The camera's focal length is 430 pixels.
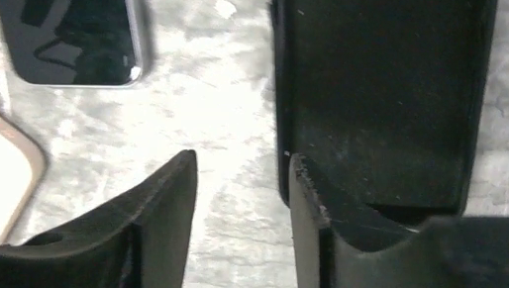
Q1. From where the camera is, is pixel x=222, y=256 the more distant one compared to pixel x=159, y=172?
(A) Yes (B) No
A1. A

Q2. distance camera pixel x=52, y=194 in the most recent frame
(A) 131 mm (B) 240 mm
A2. B

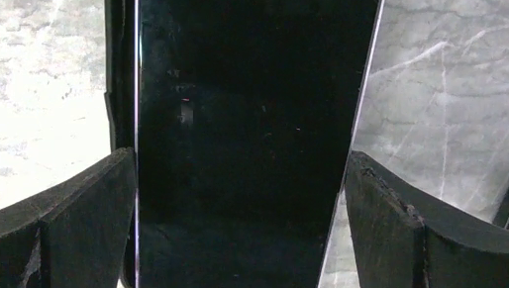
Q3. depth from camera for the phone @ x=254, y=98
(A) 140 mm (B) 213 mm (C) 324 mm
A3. A

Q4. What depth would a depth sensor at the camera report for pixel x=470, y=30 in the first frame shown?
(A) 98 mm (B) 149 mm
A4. B

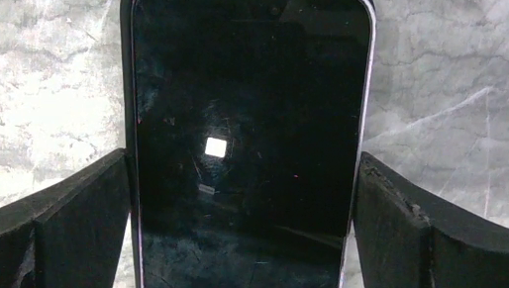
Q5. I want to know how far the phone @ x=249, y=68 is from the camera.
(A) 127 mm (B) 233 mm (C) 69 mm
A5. A

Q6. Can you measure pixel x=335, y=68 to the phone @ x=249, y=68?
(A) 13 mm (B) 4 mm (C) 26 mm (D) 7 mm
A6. C

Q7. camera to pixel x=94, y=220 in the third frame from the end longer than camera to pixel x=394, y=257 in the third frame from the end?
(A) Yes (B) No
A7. A

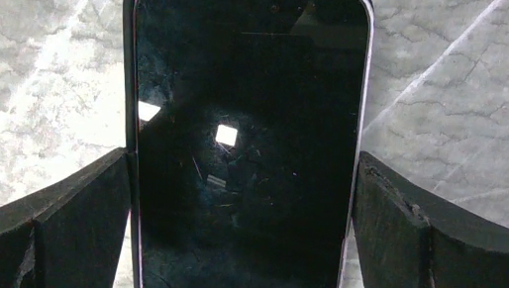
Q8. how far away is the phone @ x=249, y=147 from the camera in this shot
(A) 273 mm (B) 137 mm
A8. B

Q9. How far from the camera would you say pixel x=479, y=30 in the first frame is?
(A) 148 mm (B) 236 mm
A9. A

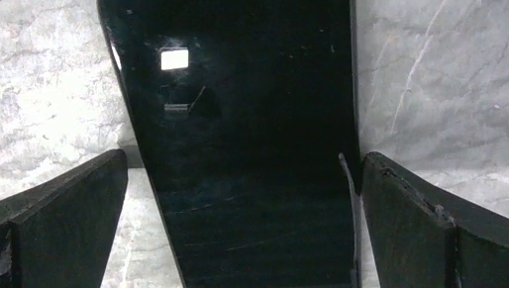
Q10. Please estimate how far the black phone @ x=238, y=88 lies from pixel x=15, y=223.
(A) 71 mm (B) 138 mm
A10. A

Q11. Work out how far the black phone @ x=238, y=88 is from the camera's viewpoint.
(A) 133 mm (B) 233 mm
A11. A

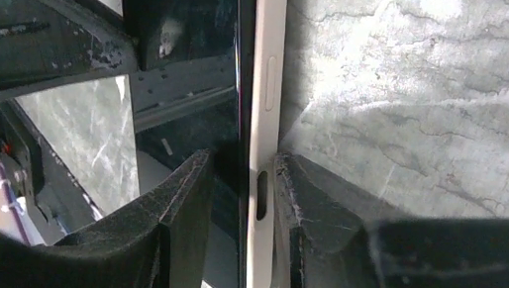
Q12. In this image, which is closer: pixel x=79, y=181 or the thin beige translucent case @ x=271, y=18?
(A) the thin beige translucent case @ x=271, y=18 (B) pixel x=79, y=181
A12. A

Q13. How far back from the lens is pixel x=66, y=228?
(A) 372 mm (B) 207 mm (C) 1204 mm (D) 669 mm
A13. A

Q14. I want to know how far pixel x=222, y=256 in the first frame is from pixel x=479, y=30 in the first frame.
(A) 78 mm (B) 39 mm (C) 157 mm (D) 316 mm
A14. C

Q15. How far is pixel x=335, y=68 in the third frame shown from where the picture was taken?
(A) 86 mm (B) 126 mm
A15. B

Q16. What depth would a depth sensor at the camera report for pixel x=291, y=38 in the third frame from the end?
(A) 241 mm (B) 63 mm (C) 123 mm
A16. C

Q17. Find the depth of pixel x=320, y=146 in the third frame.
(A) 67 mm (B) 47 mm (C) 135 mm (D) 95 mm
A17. C

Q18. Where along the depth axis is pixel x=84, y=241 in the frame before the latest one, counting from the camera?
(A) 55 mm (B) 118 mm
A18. B

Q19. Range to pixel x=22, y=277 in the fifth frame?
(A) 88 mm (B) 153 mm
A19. A

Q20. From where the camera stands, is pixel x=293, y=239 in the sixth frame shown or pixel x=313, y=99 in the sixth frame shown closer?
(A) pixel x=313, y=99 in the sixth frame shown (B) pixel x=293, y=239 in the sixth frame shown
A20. B

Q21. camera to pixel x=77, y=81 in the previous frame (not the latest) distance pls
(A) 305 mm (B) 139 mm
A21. B

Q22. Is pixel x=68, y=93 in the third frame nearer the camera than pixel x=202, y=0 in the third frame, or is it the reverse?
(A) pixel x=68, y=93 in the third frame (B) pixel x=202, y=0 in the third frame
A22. B

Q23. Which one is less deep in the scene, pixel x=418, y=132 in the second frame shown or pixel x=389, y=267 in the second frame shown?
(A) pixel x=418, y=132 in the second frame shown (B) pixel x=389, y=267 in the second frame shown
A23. B

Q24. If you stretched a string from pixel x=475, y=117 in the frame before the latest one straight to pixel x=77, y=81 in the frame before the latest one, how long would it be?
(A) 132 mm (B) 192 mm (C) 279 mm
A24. A

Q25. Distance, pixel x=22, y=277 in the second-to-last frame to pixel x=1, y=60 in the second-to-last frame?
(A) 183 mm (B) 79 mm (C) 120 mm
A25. B

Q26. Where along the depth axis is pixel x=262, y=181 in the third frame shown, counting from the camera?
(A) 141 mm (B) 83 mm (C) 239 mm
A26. A

